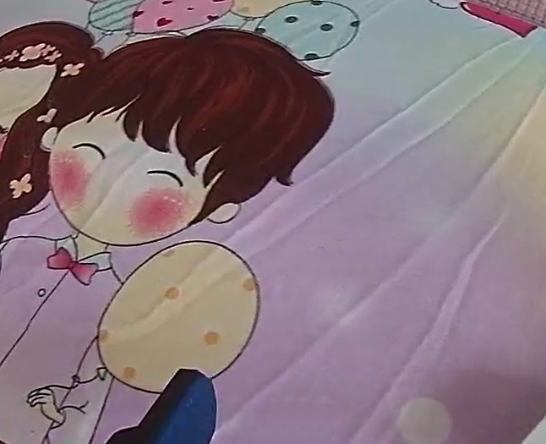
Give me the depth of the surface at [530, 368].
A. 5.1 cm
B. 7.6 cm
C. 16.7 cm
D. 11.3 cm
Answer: C
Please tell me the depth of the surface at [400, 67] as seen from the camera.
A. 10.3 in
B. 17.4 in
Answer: A
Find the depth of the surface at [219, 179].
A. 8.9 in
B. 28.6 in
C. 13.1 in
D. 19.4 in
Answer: A
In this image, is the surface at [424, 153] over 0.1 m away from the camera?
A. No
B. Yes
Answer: B
